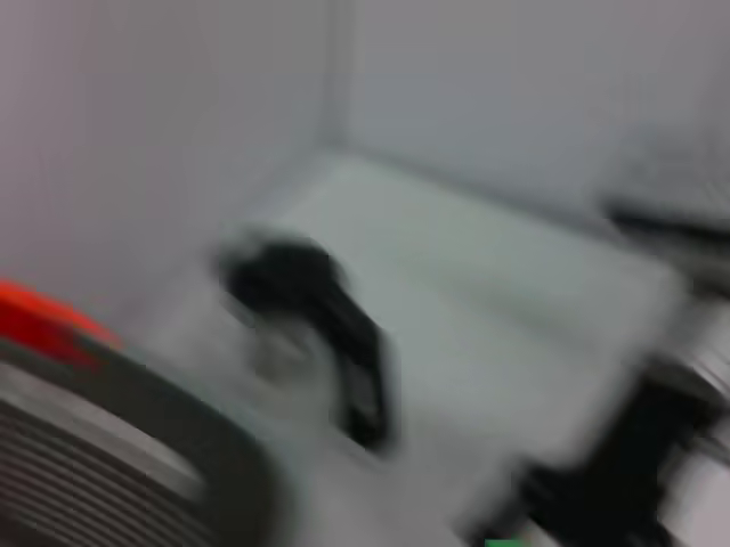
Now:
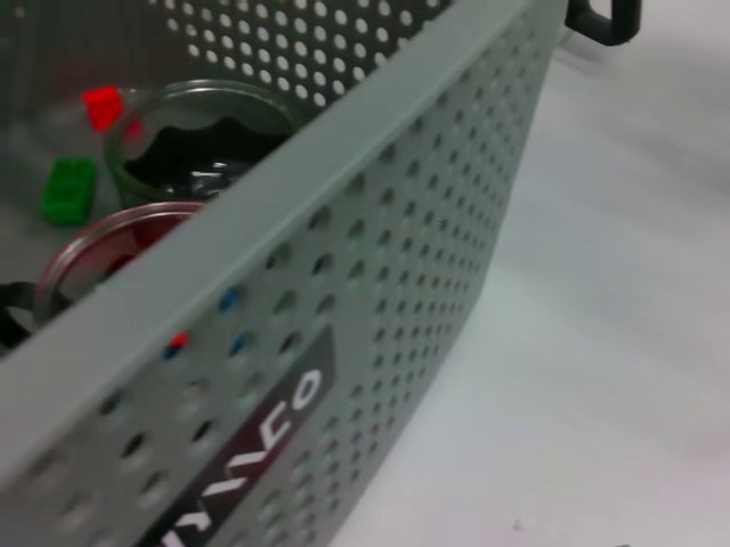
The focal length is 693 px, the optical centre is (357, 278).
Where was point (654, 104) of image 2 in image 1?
[392, 482]
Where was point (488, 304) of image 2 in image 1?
out of view
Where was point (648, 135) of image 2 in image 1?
[383, 521]
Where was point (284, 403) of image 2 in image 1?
out of view
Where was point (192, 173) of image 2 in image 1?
out of view
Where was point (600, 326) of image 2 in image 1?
out of view
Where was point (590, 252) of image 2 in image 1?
out of view
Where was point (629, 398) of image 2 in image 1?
out of view
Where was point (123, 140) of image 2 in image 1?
out of view
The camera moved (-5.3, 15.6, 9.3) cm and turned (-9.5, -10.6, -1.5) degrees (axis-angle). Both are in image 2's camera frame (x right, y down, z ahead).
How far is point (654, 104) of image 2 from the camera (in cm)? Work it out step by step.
In image 1: (392, 482)
Lens distortion: small
With the camera's turn undone = (392, 482) rotated by (9.5, 10.6, 1.5) degrees = (516, 368)
Shift in y = 368 - 104 = 264 px
Pixels from centre = 368 - 278 = 90 px
Depth = (focal length * move down - pixels from centre * move ahead) / shift = (693 * 15.6 - 90 * 9.3) / 264 = (10810.8 - 837) / 264 = 9973.8 / 264 = 37.8 cm
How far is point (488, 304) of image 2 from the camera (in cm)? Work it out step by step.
In image 1: out of view, so can't triangulate
Depth: about 28.1 cm
